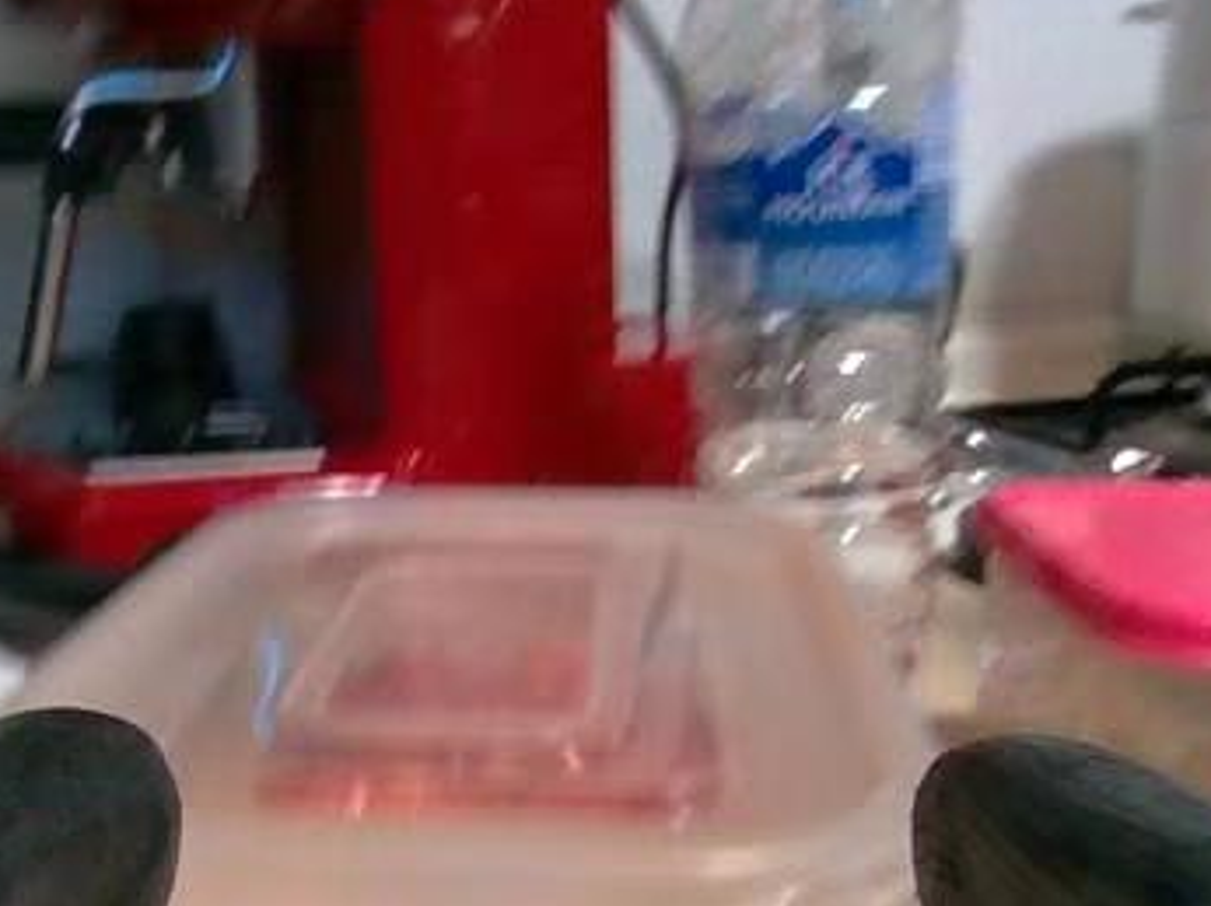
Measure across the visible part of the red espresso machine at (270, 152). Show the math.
True span ~ 18.1 cm
Opposite edges: (46, 179), (609, 113)
Apparent span = sqrt((609 - 46)**2 + (179 - 113)**2) = 567 px
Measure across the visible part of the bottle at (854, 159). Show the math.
True span ~ 5.9 cm
Opposite edges: (687, 159), (950, 159)
Apparent span = 950 - 687 = 263 px
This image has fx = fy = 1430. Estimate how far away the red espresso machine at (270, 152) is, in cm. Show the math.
Depth = focal length * true span / apparent span = 1430 * 18.1 / 567 = 45.6 cm
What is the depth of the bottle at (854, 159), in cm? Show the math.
Depth = focal length * true span / apparent span = 1430 * 5.9 / 263 = 32.1 cm
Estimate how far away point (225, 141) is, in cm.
47.9
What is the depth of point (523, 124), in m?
0.453
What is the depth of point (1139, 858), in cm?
7.6
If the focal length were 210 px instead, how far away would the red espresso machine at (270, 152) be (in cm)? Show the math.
Depth = focal length * true span / apparent span = 210 * 18.1 / 567 = 6.7 cm
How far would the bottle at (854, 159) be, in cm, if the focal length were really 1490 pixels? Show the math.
Depth = focal length * true span / apparent span = 1490 * 5.9 / 263 = 33.4 cm
